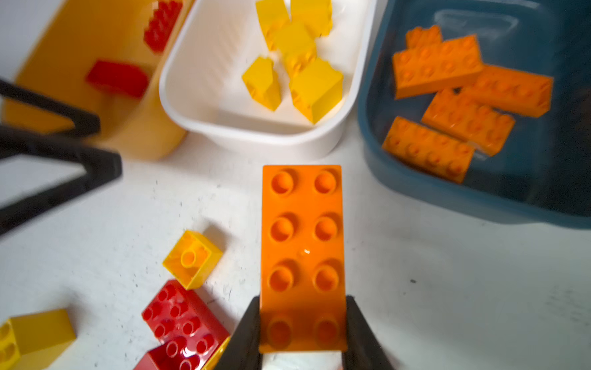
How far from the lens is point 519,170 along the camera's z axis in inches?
6.89

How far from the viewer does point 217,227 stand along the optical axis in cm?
21.2

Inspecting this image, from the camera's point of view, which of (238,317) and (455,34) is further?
(455,34)

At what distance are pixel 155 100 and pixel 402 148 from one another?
21.0cm

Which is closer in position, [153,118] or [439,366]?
[439,366]

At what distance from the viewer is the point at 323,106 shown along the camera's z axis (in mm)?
208

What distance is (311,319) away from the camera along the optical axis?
80 millimetres

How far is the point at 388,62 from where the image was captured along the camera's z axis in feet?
0.706

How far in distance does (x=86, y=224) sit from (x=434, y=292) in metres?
0.330

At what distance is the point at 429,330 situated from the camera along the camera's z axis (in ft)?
0.528

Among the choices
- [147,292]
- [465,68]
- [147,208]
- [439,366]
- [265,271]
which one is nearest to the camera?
[265,271]

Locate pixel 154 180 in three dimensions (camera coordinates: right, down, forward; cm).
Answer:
(-14.7, -0.5, 23.9)

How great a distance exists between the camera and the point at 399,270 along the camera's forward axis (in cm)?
17.5

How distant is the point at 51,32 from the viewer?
0.240 m

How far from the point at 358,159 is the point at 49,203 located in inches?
7.95

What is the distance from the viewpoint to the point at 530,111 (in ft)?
0.585

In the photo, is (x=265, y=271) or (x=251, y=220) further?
(x=251, y=220)

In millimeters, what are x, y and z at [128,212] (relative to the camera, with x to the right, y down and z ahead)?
(-170, 26, 234)

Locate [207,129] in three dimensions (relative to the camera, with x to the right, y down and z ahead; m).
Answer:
(-0.064, -0.038, 0.165)

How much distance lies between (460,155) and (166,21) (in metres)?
0.345

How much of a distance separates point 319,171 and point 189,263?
0.152 metres

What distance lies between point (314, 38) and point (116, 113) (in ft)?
0.814

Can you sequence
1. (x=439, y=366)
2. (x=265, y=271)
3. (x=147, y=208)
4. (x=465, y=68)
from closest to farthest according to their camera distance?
(x=265, y=271), (x=439, y=366), (x=465, y=68), (x=147, y=208)
